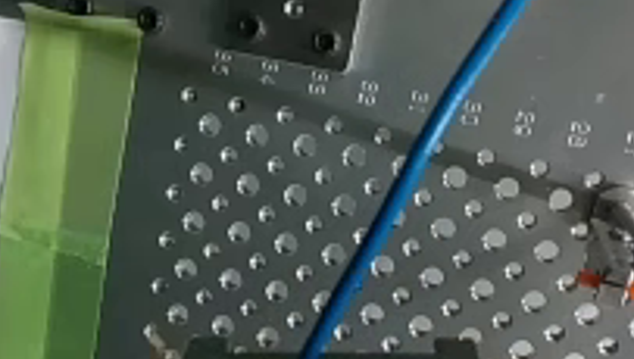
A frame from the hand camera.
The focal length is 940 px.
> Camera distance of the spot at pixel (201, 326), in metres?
approximately 0.388 metres
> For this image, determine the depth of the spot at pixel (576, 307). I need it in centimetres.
approximately 35.4 centimetres
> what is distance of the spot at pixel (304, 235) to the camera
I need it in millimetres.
approximately 375 millimetres
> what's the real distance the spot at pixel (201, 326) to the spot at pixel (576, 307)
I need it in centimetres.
approximately 15.1 centimetres
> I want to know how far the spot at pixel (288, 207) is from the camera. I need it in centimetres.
approximately 37.5 centimetres
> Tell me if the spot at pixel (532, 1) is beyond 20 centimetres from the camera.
yep
